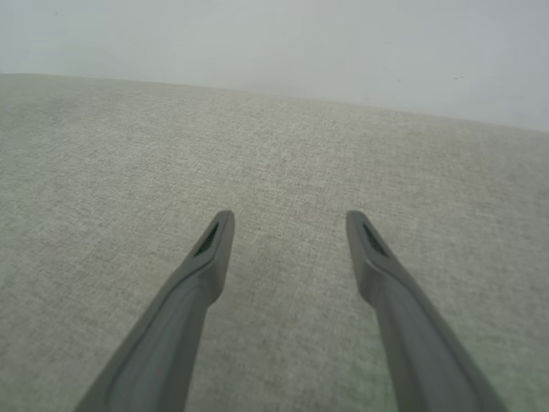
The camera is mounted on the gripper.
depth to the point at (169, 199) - 14.4 cm
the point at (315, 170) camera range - 15.7 cm
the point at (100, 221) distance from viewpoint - 13.5 cm
